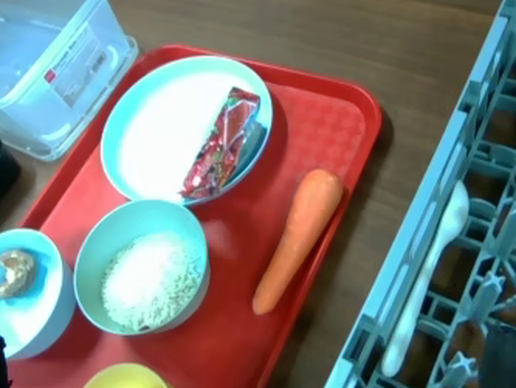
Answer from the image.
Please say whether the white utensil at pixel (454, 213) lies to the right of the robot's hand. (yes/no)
Yes.

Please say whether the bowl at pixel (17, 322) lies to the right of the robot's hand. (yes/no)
No.

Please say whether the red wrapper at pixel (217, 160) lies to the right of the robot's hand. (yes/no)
No.

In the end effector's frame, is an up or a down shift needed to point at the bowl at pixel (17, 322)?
Down.

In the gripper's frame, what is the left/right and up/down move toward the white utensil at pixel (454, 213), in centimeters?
Right by 15.8 cm, then down by 11.7 cm.

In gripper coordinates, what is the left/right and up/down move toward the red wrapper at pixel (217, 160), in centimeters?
Left by 2.5 cm, then down by 12.4 cm.

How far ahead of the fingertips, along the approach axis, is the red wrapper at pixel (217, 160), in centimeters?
36.6 cm.

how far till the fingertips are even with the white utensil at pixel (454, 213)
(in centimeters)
25.5 cm.

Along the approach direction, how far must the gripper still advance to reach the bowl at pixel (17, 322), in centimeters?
28.9 cm.

